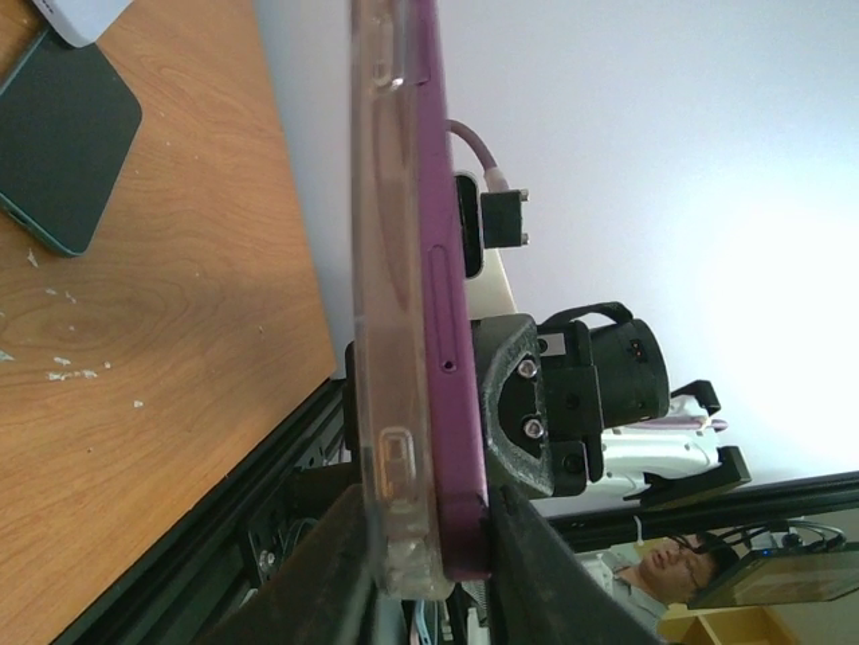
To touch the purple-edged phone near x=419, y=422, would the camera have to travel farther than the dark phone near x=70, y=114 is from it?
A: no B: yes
A
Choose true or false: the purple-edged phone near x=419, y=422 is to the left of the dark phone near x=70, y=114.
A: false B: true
A
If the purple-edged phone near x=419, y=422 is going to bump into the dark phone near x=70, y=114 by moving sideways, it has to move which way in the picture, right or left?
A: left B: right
A
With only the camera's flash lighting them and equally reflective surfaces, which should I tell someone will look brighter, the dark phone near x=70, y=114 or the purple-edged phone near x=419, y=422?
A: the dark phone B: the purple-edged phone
B
